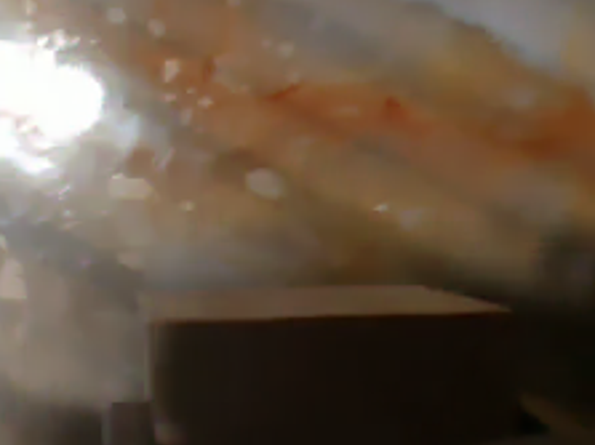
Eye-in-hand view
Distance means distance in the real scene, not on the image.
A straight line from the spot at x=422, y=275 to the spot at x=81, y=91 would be 113 millimetres long.
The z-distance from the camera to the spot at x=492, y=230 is 366 millimetres.
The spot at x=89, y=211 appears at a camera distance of 345 millimetres.
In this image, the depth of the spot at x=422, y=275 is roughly 362 millimetres.
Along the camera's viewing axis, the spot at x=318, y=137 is 356 millimetres out.
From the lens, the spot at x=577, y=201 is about 370 millimetres away.
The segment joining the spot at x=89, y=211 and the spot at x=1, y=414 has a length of 63 millimetres.
